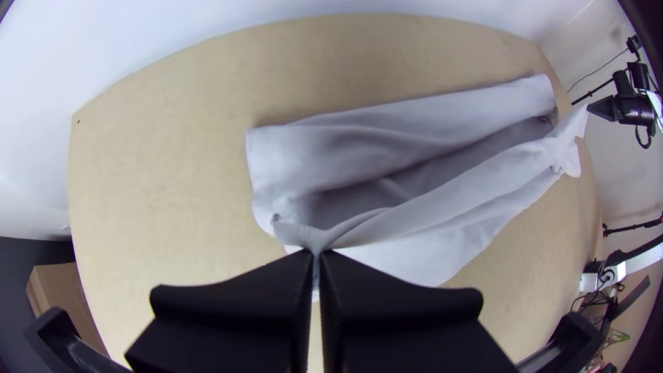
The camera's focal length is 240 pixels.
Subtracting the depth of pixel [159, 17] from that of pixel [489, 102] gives 7.3 cm.
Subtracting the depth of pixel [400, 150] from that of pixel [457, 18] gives 12.0 cm.
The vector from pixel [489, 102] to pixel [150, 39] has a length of 48.6 cm.
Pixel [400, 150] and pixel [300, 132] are 10.1 cm apart.
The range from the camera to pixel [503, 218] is 22.8 cm.
